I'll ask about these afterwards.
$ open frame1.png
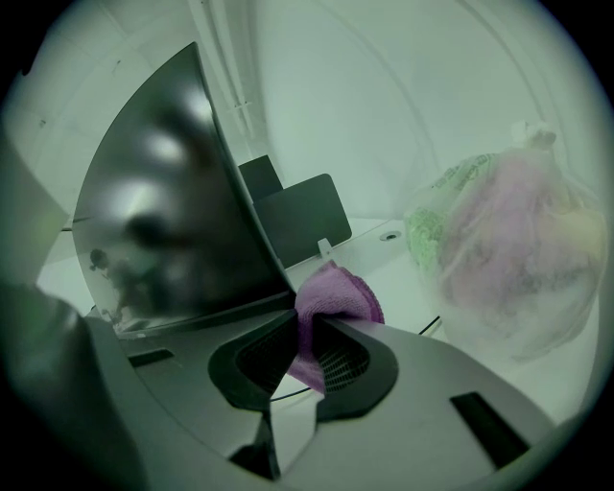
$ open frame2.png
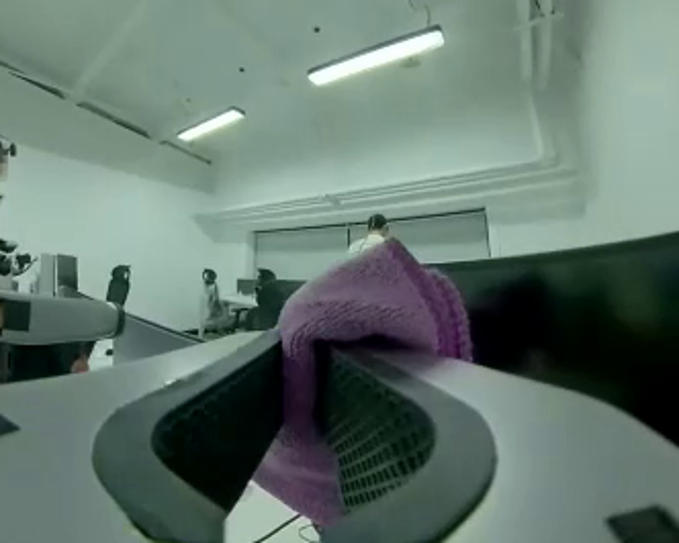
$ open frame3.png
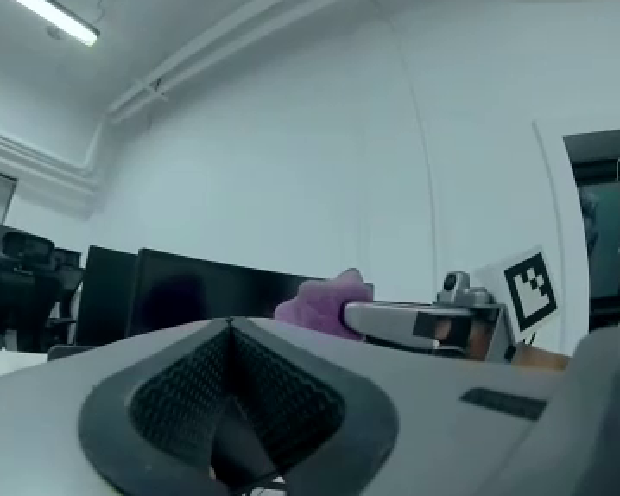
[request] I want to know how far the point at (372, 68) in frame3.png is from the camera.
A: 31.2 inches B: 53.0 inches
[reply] B
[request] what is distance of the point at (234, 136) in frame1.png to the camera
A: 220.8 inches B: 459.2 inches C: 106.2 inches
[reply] C
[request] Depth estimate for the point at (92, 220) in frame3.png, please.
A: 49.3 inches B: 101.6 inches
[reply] B
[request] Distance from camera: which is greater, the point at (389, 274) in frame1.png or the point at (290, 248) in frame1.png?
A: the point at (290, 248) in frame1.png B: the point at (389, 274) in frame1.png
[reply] A
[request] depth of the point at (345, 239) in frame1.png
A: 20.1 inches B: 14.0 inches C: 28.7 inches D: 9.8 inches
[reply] A
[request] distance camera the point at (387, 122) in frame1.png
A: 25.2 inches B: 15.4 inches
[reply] B
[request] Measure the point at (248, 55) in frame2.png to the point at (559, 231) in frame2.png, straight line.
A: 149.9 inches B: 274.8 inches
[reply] A
